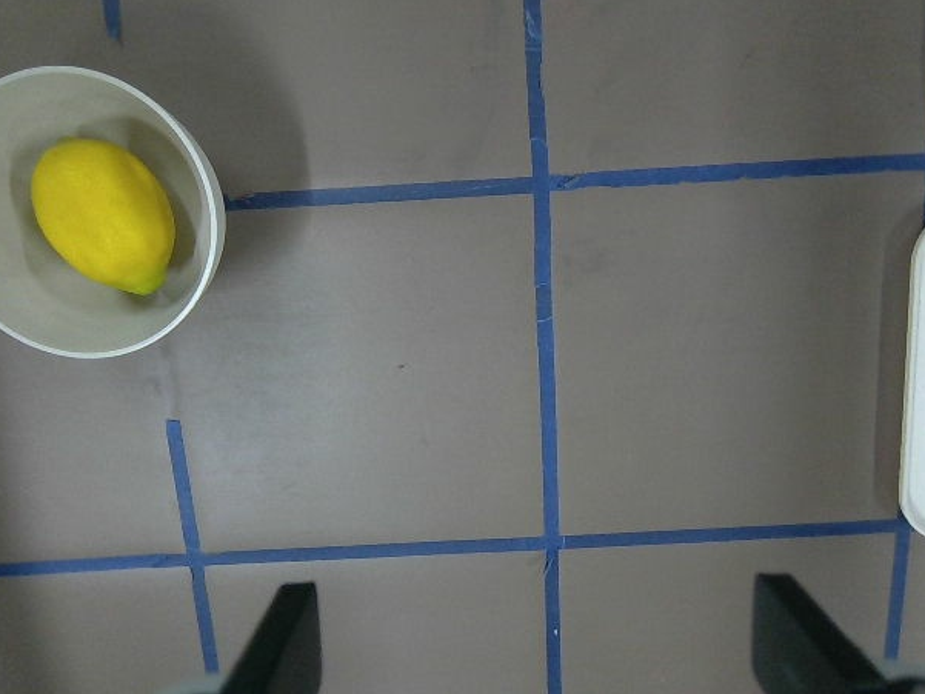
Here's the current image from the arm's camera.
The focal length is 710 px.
fingers to the bowl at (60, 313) how far
Use a full sentence. Answer: Right now, the bowl is 36.8 cm from the gripper tips.
